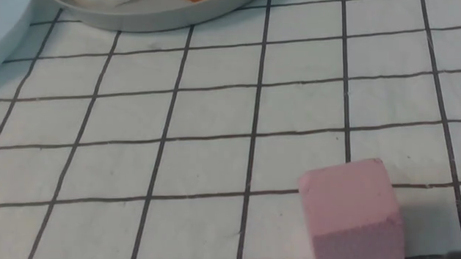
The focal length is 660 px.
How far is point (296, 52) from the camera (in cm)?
38.9
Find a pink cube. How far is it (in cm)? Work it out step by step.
Pixel: (346, 193)
Endpoints: (308, 231), (400, 212)
Size in pixels = sqrt((400 - 308)^2 + (231 - 212)^2) = 94 px
True size: about 3.4 cm
Distance from the camera = focal length * true size / size in pixels = 660 * 3.4 / 94 = 23.9 cm
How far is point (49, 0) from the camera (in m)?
0.48
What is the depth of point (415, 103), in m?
0.34
